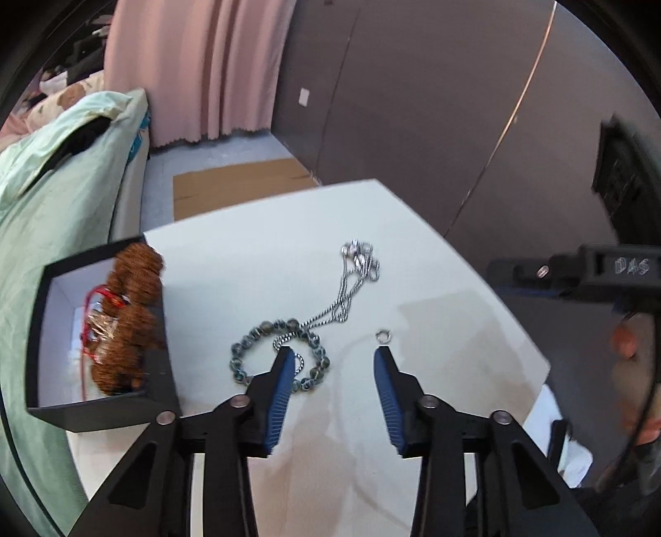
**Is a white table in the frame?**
yes

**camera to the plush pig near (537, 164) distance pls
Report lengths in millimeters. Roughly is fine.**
plush pig not visible

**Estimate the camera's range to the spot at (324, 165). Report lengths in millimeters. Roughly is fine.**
~1078 millimetres

